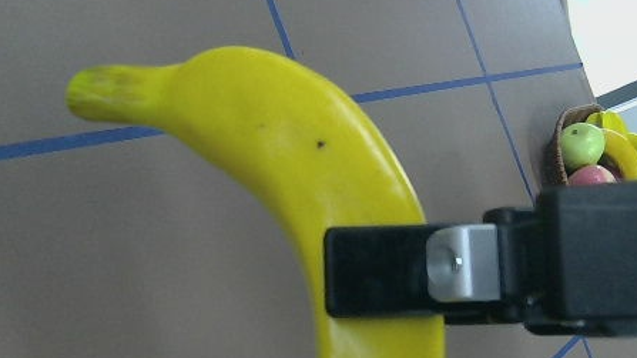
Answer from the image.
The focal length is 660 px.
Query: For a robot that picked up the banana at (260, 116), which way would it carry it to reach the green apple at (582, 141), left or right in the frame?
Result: right
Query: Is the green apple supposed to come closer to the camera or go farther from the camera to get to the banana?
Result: closer
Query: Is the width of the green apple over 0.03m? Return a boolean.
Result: True
